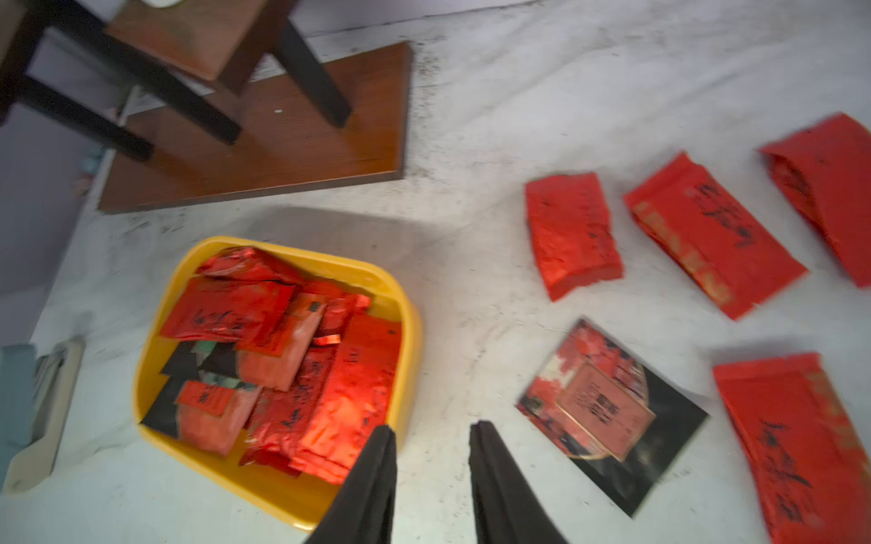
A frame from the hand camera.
In the camera view, which side of the red foil pouch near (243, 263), right or left, faces toward the gripper? -> right
After a horizontal mirror of the image, is the red foil pouch found to the right or left of the red packet near (687, 212)? -> right
Turning the photo 90 degrees so its left edge becomes the bottom, would the red packet near (687, 212) be below or above the gripper? -> above
